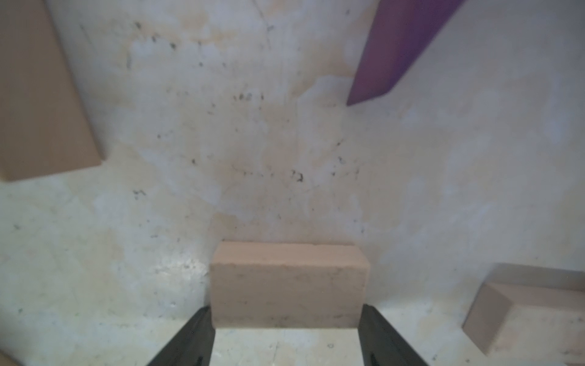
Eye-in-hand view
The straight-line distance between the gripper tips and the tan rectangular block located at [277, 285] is 30 mm.
